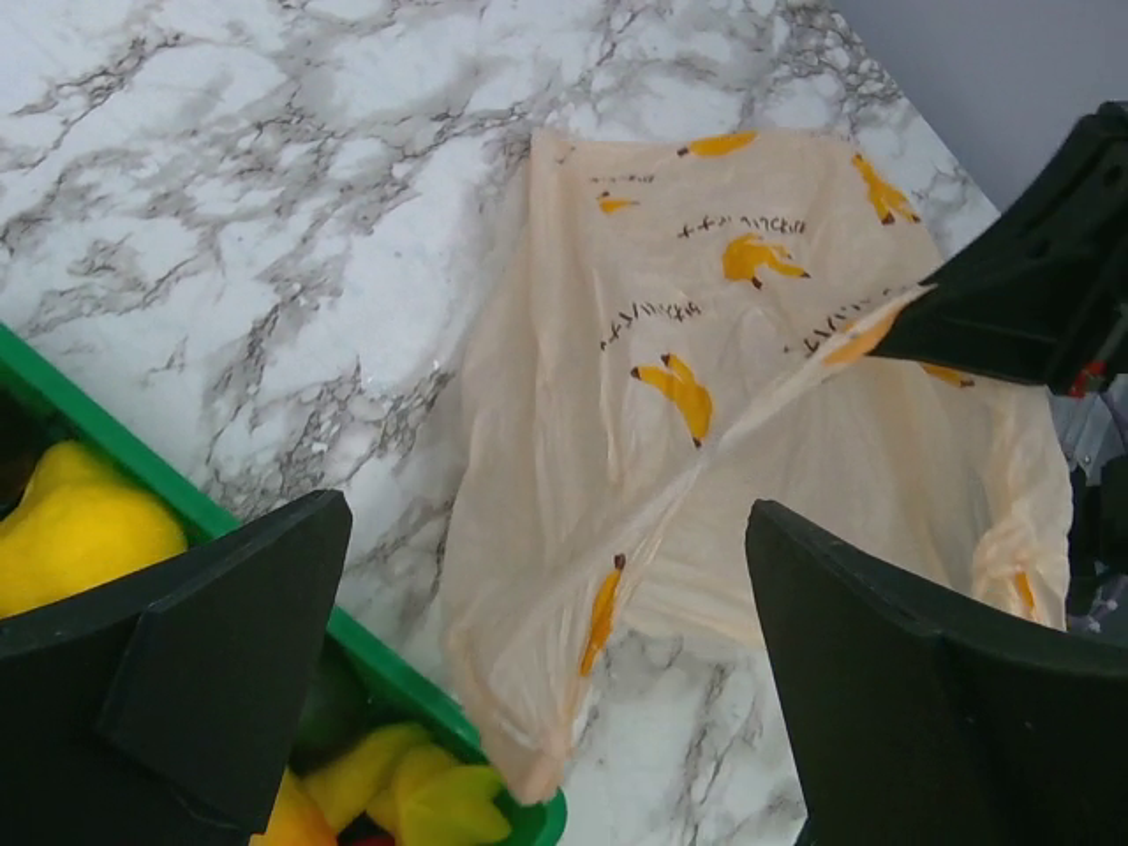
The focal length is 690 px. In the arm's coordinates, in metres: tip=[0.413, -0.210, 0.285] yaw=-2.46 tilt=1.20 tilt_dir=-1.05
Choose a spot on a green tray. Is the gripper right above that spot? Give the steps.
Green tray: pixel (44, 392)
Where the gripper would land: (373, 592)
Offset right in the picture ~ -0.150 m
Offset up in the picture ~ 0.074 m
Picture right, in the arm's axes = (cos(yaw), sin(yaw)) = (cos(-2.46), sin(-2.46)) = (-0.777, -0.630)
Picture up, in the arm's axes = (-sin(yaw), cos(yaw)) = (0.630, -0.777)
Move = offset right * picture right + offset up * picture up = -0.150 * (-0.777, -0.630) + 0.074 * (0.630, -0.777) = (0.163, 0.037) m
Target = tip + move = (0.413, -0.210) + (0.163, 0.037) = (0.576, -0.173) m
Length of the move = sqrt(0.163**2 + 0.037**2) = 0.167 m
Lined up (within 0.02 m)? 0.167 >= 0.02, so no
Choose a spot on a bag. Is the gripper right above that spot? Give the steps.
Bag: pixel (667, 371)
Where the gripper would land: (373, 592)
Offset right in the picture ~ 0.104 m
Offset up in the picture ~ 0.092 m
Picture right, in the arm's axes = (cos(yaw), sin(yaw)) = (cos(-2.46), sin(-2.46)) = (-0.777, -0.630)
Picture up, in the arm's axes = (-sin(yaw), cos(yaw)) = (0.630, -0.777)
Move = offset right * picture right + offset up * picture up = 0.104 * (-0.777, -0.630) + 0.092 * (0.630, -0.777) = (-0.023, -0.137) m
Target = tip + move = (0.413, -0.210) + (-0.023, -0.137) = (0.390, -0.347) m
Length of the move = sqrt((-0.023)**2 + (-0.137)**2) = 0.139 m
Lined up (within 0.02 m)? 0.139 >= 0.02, so no
